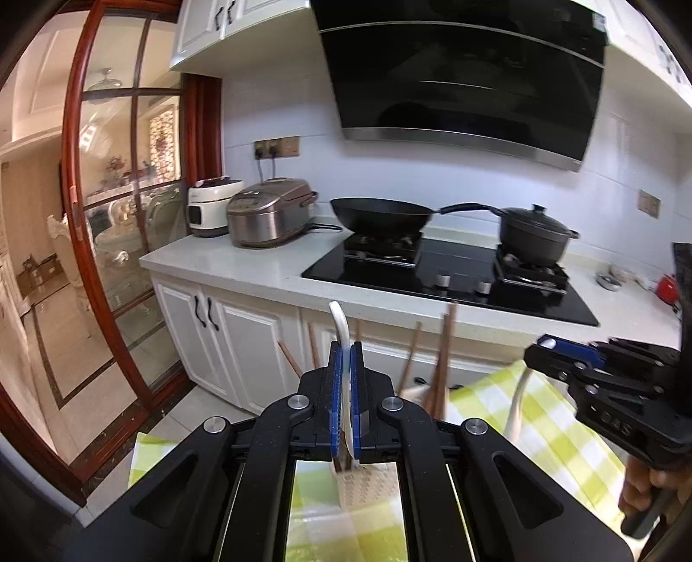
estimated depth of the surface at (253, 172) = 117 cm
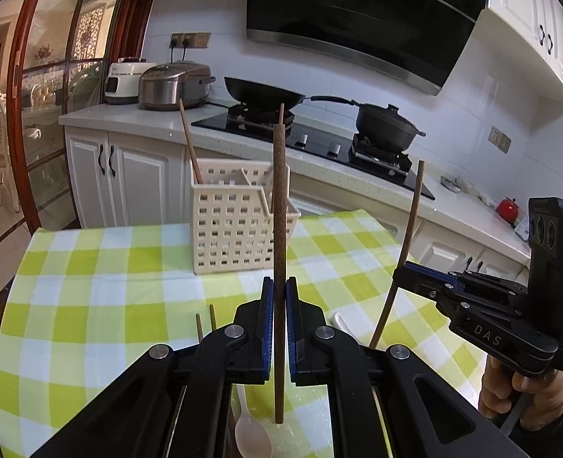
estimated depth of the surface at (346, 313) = 33 cm
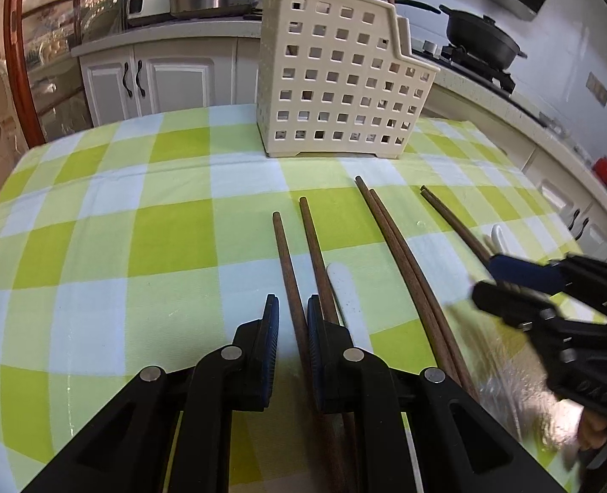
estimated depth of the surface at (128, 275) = 13 cm
